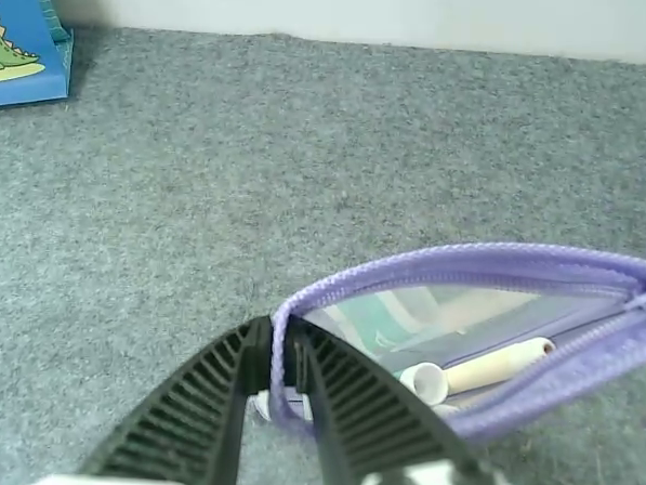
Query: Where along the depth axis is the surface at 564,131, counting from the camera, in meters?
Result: 0.442 m
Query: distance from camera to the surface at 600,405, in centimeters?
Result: 30.9 cm
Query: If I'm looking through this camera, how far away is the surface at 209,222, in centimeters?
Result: 37.5 cm
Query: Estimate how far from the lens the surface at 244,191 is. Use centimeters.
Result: 39.2 cm
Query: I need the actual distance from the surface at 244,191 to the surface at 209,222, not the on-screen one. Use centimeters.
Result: 3.9 cm
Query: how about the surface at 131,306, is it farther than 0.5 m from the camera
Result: nope
